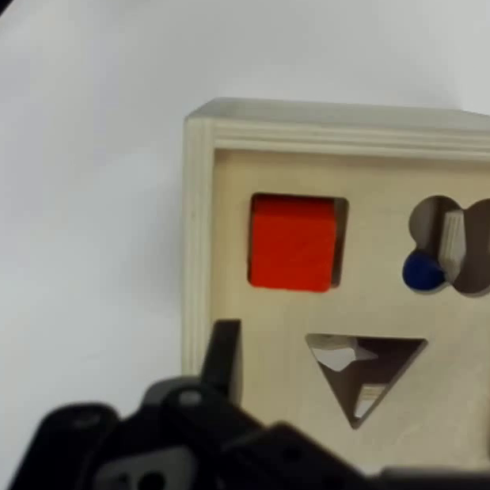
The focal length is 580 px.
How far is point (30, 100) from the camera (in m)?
0.311
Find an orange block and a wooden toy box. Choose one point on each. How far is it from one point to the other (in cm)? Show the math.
Orange block: at (294, 247), depth ≈ 20.3 cm
Wooden toy box: at (377, 305), depth ≈ 22.1 cm
Offset across the image ≈ 3.8 cm
Depth offset = 22.1 − 20.3 = 1.8 cm
Straight-line distance = √(offset across the image² + depth offset²) = √(3.8² + 1.8²) = 4.2 cm
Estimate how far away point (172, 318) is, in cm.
35.7
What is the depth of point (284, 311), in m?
0.218
